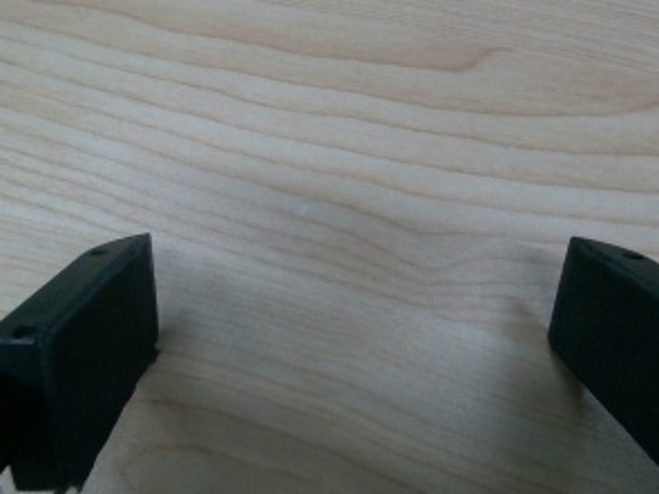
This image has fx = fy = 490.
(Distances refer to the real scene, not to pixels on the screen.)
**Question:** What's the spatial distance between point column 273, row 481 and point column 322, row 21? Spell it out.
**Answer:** Twelve centimetres.

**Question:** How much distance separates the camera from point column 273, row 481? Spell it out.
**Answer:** Nine centimetres.

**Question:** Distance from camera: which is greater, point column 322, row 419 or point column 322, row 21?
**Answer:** Point column 322, row 21.

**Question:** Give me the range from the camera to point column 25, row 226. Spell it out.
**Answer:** Eleven centimetres.

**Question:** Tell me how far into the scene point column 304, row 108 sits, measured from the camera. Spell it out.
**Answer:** Thirteen centimetres.

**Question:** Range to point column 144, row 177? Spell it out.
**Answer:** Twelve centimetres.

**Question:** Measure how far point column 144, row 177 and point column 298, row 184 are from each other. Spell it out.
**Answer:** Four centimetres.

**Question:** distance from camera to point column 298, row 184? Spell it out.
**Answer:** Twelve centimetres.

